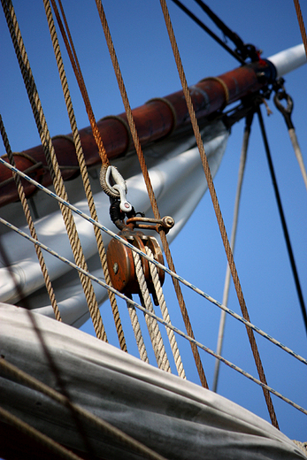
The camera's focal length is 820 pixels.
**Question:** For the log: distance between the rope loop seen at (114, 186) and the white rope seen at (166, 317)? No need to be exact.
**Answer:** About 0.4 metres.

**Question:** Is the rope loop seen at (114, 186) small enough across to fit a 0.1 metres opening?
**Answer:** Yep

